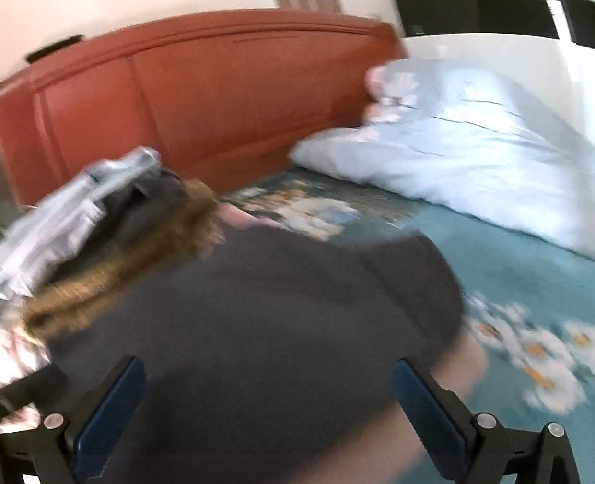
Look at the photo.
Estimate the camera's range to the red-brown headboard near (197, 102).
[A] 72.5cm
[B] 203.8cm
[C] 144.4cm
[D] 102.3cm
A

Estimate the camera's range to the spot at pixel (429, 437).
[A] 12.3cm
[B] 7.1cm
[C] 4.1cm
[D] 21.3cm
B

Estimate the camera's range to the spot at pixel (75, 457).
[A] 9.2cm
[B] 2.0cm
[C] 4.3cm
C

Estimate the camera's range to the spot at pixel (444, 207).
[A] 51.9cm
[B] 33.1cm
A

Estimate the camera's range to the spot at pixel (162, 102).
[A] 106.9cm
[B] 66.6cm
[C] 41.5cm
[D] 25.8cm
B

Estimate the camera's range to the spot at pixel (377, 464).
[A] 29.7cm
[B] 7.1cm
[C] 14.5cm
C

